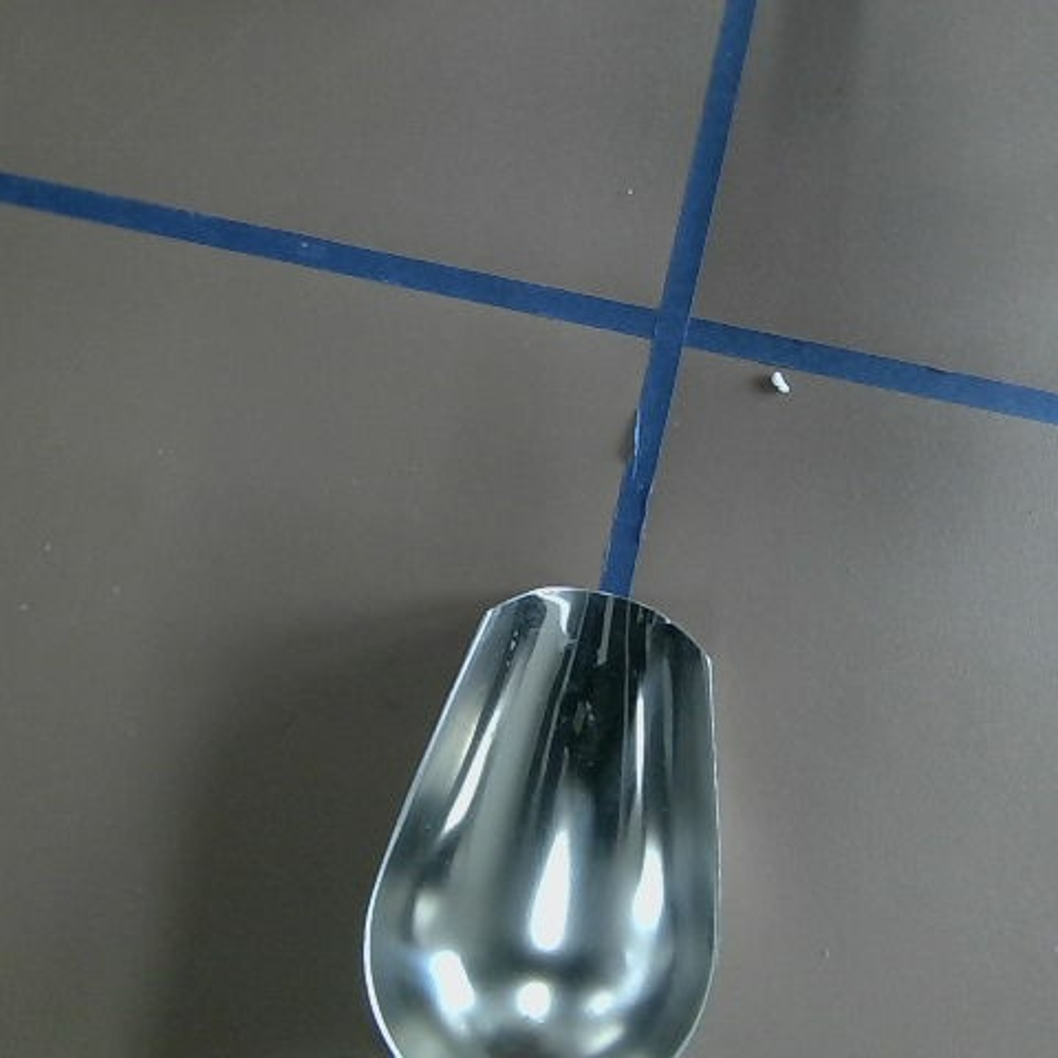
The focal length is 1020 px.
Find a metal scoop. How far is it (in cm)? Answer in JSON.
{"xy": [549, 838], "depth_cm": 30.1}
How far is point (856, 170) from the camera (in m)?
0.339
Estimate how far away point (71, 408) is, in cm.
33.1
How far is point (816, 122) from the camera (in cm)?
34.0
